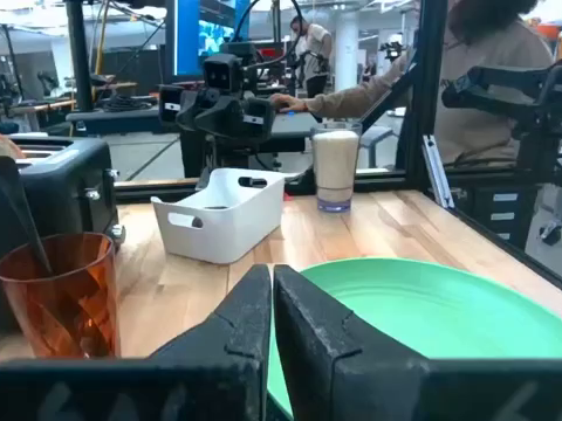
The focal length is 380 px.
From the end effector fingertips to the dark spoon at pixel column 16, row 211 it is 11.7in.
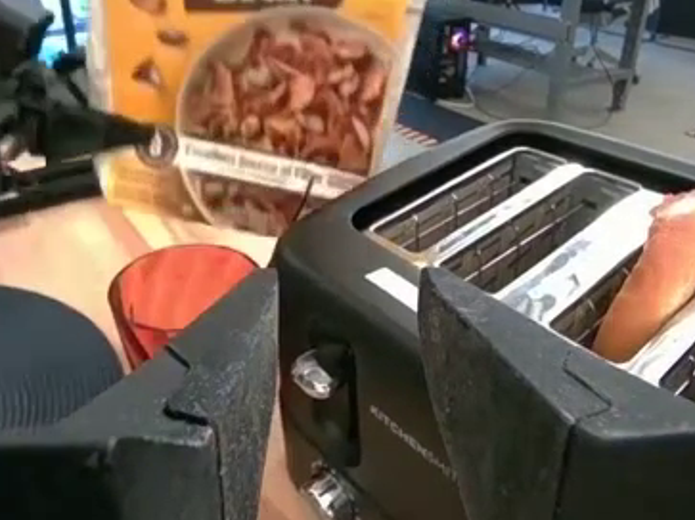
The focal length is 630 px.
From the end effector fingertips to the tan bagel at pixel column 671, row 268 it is 8.0in.
